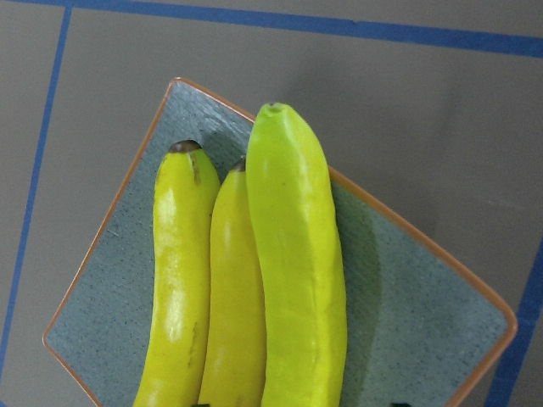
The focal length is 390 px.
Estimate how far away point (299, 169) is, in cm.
17.2
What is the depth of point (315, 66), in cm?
25.5
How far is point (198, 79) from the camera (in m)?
0.29
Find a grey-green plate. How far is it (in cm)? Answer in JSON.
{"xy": [430, 326], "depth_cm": 17.4}
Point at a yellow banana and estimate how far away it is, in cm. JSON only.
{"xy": [187, 180], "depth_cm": 20.9}
